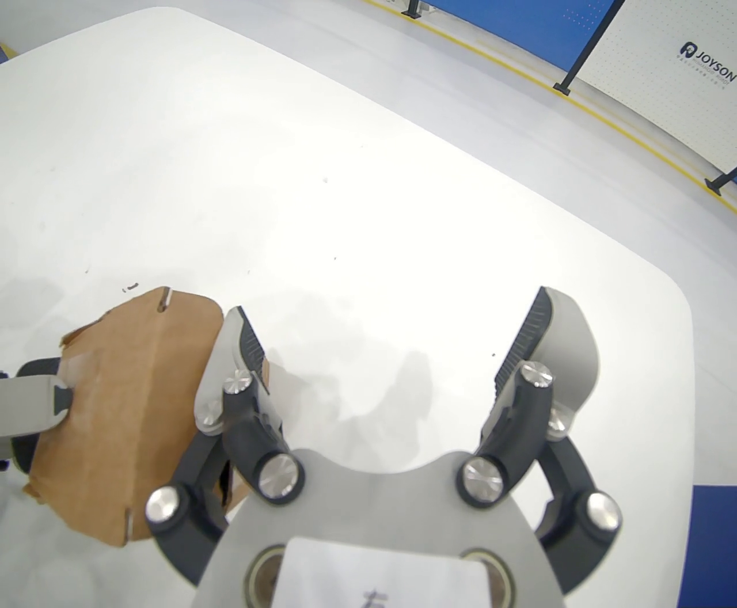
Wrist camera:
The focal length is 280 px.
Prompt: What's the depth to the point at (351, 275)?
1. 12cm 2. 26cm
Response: 2

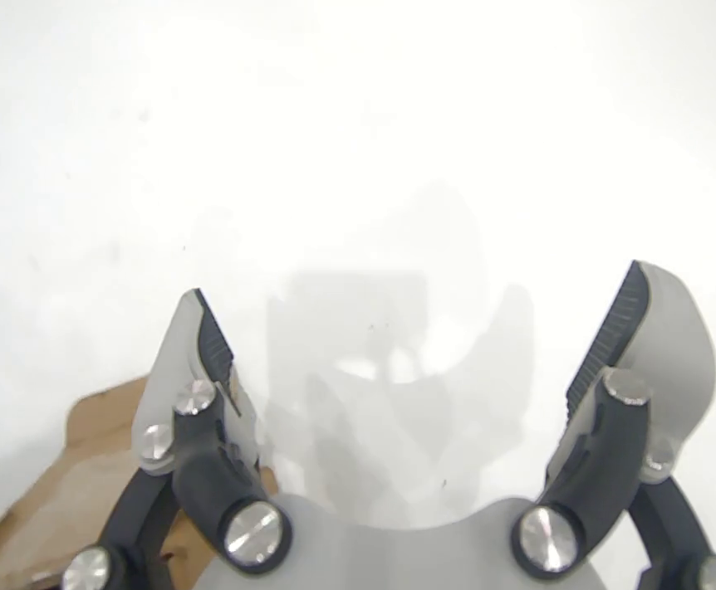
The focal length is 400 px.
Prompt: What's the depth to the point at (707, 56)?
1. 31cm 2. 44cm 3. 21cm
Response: 3

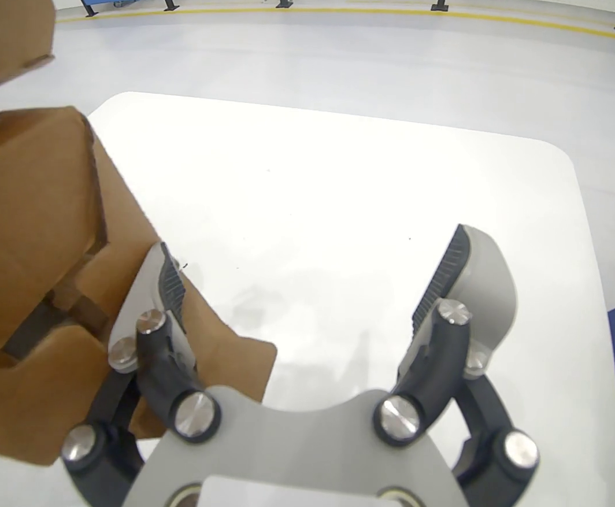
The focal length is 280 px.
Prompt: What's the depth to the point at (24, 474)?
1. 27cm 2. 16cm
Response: 1

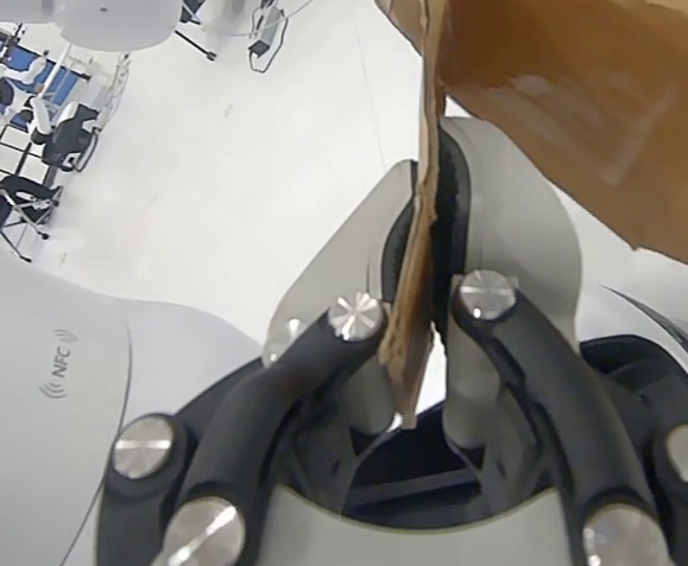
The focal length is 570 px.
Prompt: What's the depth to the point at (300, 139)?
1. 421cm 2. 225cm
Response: 2

